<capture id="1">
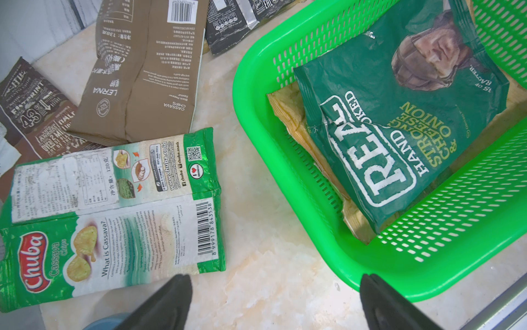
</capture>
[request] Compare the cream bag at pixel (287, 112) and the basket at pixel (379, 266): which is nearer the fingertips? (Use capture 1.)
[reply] basket
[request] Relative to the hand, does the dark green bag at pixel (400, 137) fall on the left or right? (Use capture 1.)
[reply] right
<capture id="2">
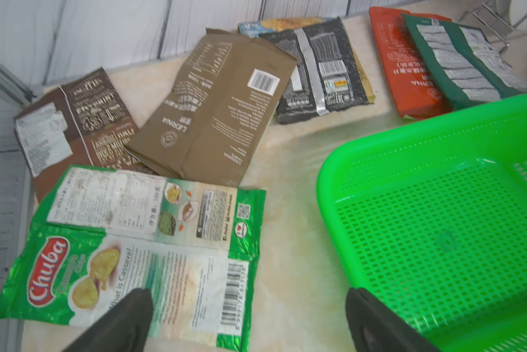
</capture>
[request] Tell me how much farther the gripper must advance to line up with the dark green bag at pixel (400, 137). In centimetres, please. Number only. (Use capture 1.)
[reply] 12.3
